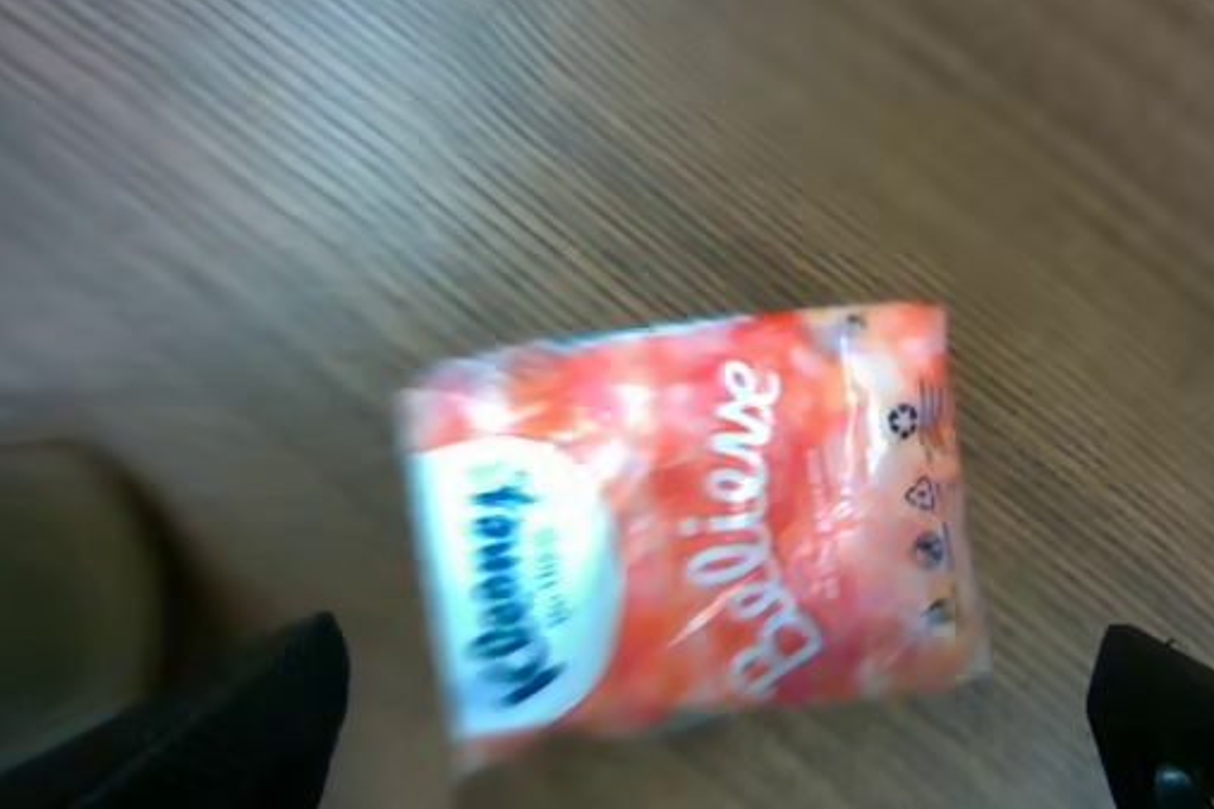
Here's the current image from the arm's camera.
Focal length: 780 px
<question>How much jaw opening does the colourful candy bag require?</question>
<answer>50 mm.</answer>
<question>I need the length of the colourful candy bag.</question>
<answer>71 mm.</answer>
